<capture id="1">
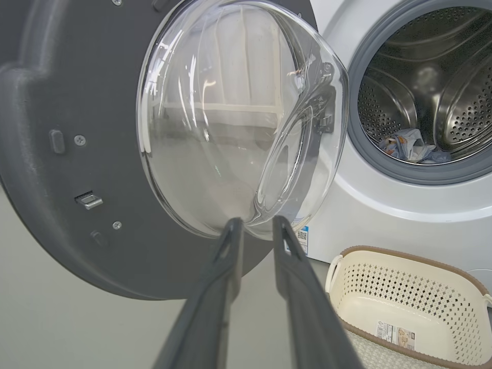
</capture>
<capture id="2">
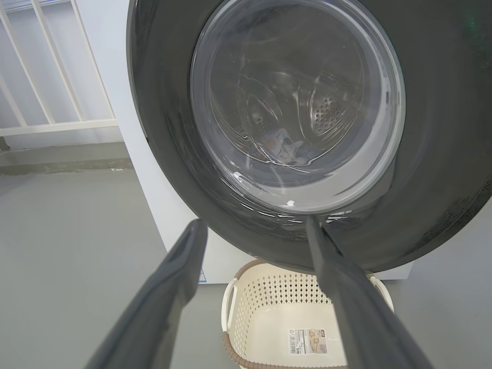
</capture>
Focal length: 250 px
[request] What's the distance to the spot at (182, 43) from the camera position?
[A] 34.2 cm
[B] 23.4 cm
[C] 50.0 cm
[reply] [A] 34.2 cm
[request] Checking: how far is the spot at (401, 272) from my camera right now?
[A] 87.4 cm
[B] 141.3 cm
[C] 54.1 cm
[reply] [C] 54.1 cm
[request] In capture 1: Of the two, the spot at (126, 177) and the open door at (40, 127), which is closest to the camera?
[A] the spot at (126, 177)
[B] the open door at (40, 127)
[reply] [B] the open door at (40, 127)
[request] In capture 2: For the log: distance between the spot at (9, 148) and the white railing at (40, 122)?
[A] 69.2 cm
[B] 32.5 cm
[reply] [B] 32.5 cm
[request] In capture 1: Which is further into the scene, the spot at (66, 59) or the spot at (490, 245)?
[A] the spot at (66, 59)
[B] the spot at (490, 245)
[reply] [B] the spot at (490, 245)
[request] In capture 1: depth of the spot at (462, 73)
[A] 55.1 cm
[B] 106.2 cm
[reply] [A] 55.1 cm
